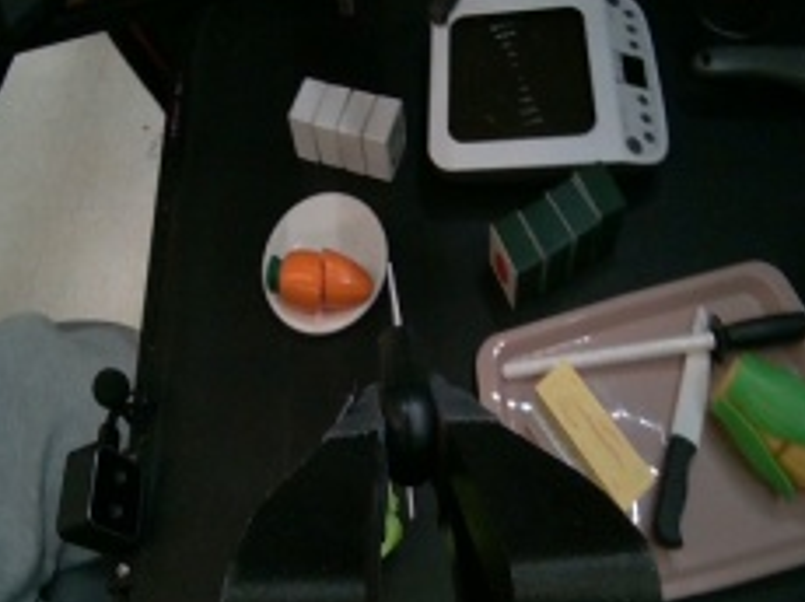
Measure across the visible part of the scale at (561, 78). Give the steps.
Real size: about 17.3 cm
Opposite edges: (432, 84), (655, 73)
Size in pixels = sqrt((655 - 432)^2 + (84 - 73)^2) = 223 px
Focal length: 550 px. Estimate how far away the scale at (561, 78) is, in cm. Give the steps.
Depth = focal length * real size / size in pixels = 550 * 17.3 / 223 = 42.7 cm
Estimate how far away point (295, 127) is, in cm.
44.6
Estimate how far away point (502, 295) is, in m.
0.394
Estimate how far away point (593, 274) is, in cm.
38.6
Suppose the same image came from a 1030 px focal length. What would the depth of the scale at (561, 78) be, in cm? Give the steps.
Depth = focal length * real size / size in pixels = 1030 * 17.3 / 223 = 79.9 cm
